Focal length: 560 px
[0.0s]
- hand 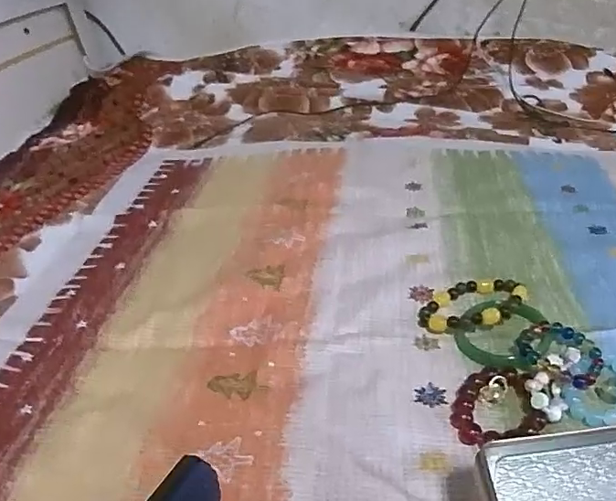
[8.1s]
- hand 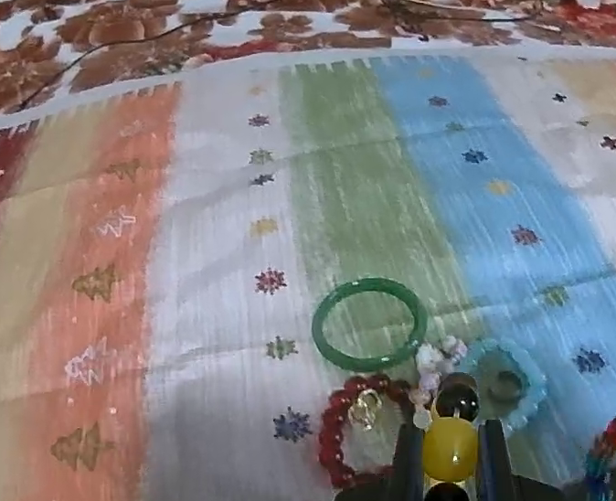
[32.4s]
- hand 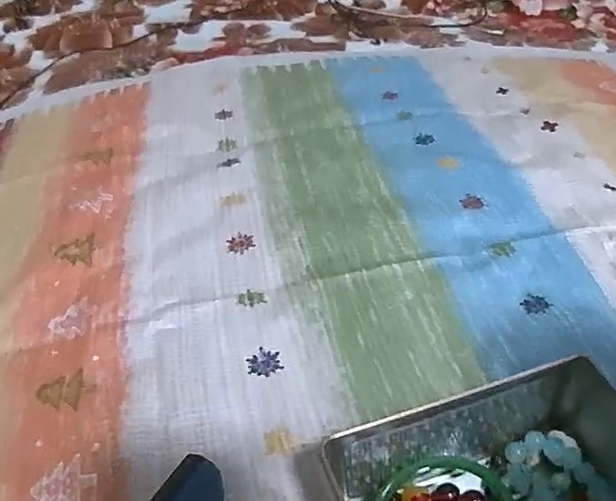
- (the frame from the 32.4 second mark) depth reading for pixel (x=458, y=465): 25.4cm
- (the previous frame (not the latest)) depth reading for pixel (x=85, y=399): 33.5cm
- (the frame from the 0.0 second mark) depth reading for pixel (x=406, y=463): 30.6cm
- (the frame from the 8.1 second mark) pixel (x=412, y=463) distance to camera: 9.8cm
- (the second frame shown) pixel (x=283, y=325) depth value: 36.6cm
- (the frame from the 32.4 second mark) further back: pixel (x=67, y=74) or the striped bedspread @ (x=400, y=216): pixel (x=67, y=74)
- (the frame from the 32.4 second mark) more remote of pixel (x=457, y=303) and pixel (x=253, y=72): pixel (x=253, y=72)
